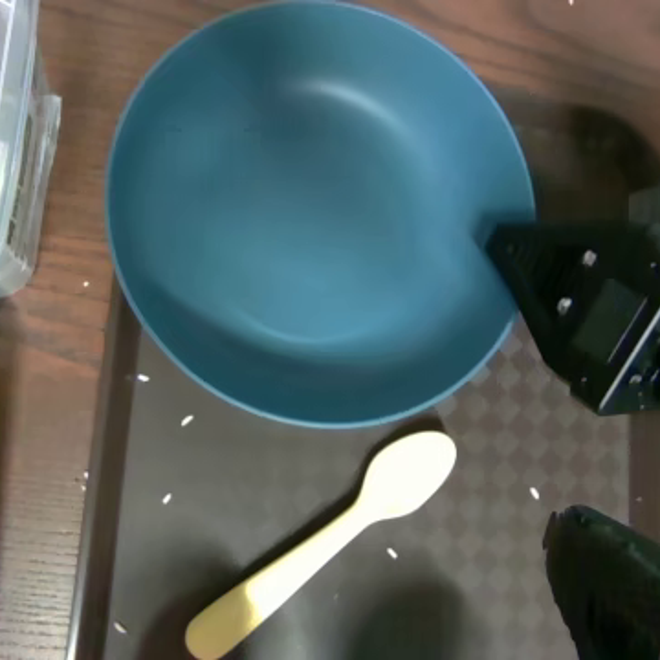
### fingers -> the black tray at (431, 593): lateral, vertical, depth?
A: right 84 millimetres, down 181 millimetres, forward 142 millimetres B: left 84 millimetres, down 181 millimetres, forward 142 millimetres C: right 84 millimetres, up 181 millimetres, forward 142 millimetres D: left 84 millimetres, up 181 millimetres, forward 142 millimetres
A: right 84 millimetres, down 181 millimetres, forward 142 millimetres

